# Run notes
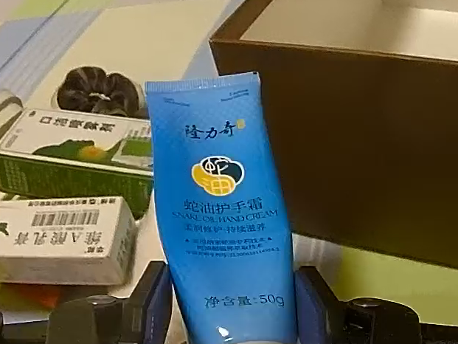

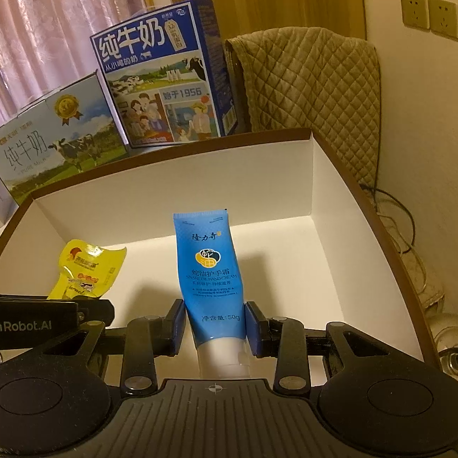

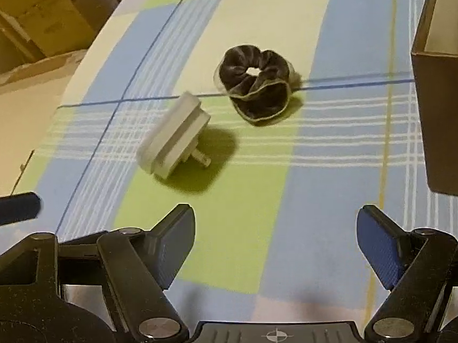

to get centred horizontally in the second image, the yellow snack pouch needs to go right.
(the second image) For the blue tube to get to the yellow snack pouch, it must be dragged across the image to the left.
